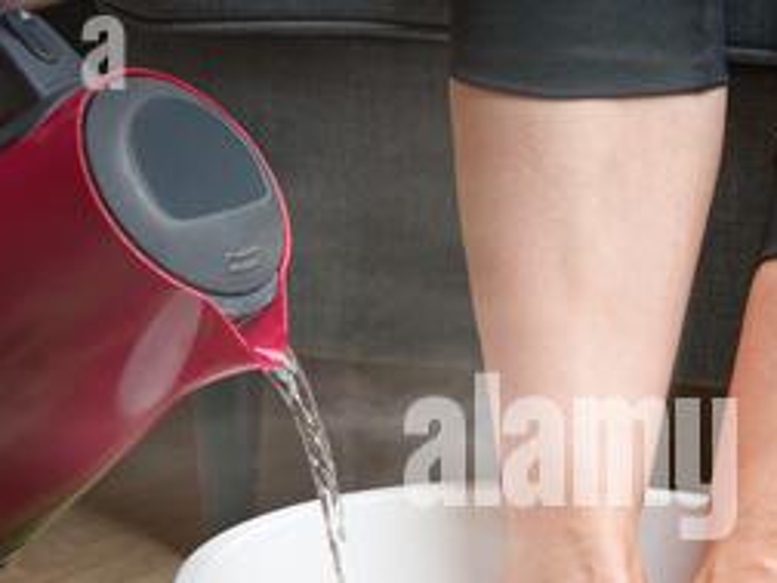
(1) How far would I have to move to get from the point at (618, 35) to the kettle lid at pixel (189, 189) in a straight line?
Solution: Around 0.27 m.
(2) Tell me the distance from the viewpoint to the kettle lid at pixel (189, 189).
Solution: Around 1.38 m.
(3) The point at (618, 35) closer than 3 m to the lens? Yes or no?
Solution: Yes.
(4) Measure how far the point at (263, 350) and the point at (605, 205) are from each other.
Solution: Around 0.21 m.
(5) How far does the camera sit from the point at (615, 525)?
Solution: Around 1.49 m.
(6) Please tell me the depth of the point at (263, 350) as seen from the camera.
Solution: Around 1.43 m.
